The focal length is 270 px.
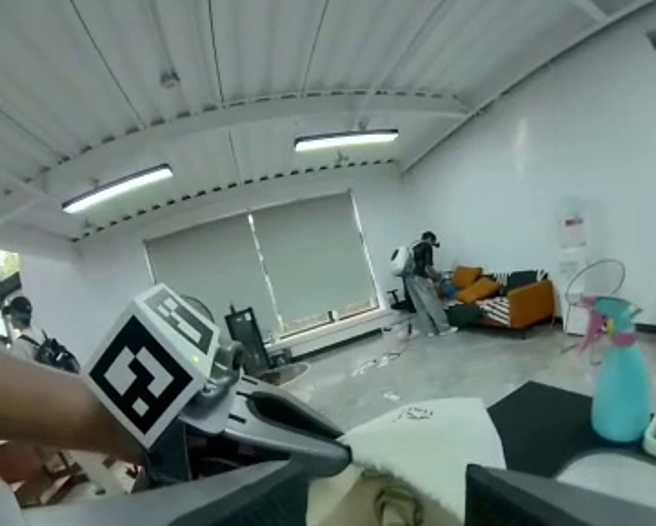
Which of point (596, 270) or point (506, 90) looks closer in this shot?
point (596, 270)

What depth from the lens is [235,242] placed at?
14.834 ft

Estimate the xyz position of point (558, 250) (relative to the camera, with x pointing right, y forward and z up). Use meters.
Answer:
(2.355, 2.306, 0.265)

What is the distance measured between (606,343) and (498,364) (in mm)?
1014

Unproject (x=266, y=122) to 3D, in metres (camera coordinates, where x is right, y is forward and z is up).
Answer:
(-0.598, 2.620, 1.325)

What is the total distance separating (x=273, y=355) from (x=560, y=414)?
402.6 centimetres

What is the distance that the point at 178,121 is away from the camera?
2.40 meters

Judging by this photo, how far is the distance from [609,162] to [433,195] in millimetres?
2664

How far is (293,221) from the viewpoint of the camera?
4.71 m

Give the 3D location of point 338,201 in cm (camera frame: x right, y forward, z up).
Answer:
(17.4, 487.3, 106.9)

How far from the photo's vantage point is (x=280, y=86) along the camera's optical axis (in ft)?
7.98

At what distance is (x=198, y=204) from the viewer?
4.33 metres

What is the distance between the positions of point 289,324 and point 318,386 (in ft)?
5.96

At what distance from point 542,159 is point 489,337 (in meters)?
2.02

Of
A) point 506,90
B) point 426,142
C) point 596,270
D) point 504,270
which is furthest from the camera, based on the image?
point 426,142

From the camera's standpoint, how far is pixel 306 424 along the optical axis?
21.3 cm

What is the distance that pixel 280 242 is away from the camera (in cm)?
463.2

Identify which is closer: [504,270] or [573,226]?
[573,226]

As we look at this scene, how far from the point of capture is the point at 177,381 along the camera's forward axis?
0.14m

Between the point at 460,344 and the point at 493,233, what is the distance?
1531 millimetres

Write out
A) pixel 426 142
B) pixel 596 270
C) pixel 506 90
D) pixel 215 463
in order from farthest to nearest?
pixel 426 142 → pixel 506 90 → pixel 596 270 → pixel 215 463

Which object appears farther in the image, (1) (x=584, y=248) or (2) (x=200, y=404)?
(1) (x=584, y=248)

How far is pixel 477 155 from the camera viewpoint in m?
3.22
